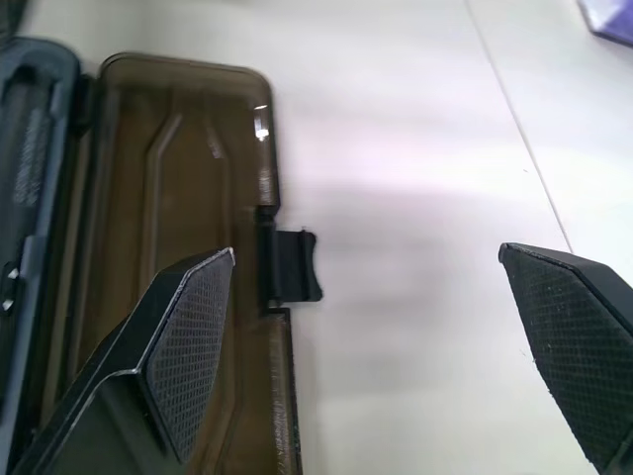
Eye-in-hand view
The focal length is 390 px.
- What's the camera's distance to the spot at pixel (560,309)? Roughly is fine. Answer in a sentence.
- From the viewpoint of this photo, the spot at pixel (560,309) is 77 mm away.
- how far away is the spot at pixel (279,455) from the camera in this shot
Roughly is fine. Answer in a sentence.
- The estimated depth of the spot at pixel (279,455) from the camera is 145 mm.
- How much distance separates the camera from the latch at (293,266)? Roughly is fine. Answer in a sentence.
- The depth of the latch at (293,266) is 178 mm.
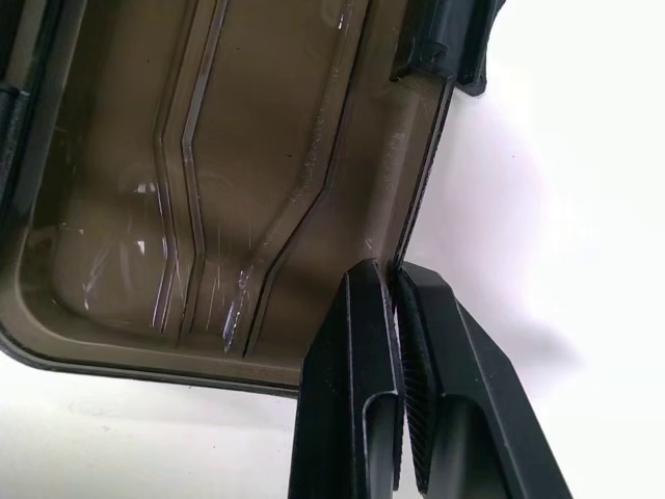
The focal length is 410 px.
- What's the camera's distance to the lid at (207,178)? Roughly is fine. Answer in a sentence.
- From the viewpoint of this photo, the lid at (207,178) is 95 mm away.
- how far away is the spot at pixel (89,257) from the camera in this shot
Roughly is fine. Answer in a sentence.
- The estimated depth of the spot at pixel (89,257) from the camera is 92 mm.
- How much distance separates the camera from the spot at pixel (157,119)? Roughly is fine. Answer in a sentence.
- The depth of the spot at pixel (157,119) is 93 mm.
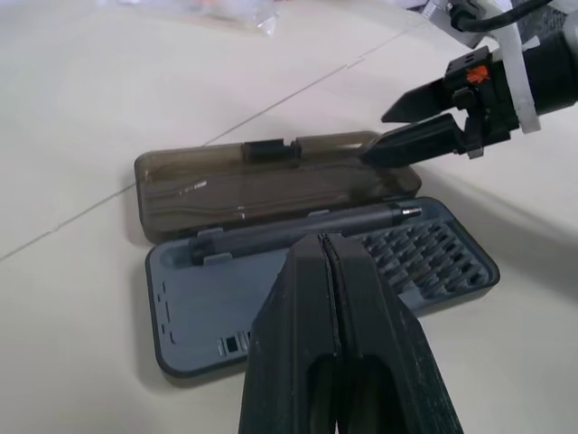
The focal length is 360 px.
- What's the camera's distance to the spot at pixel (530,283)? Roughly is fine. Answer in a sentence.
- From the viewpoint of this photo, the spot at pixel (530,283) is 234 mm away.
- how far away is the spot at pixel (172,359) from the camera in this shot
Roughly is fine. Answer in a sentence.
- The estimated depth of the spot at pixel (172,359) from the camera is 159 mm.
- How much distance separates the camera from the spot at pixel (153,416)? Roughly is fine. Answer in a sentence.
- The depth of the spot at pixel (153,416) is 152 mm.
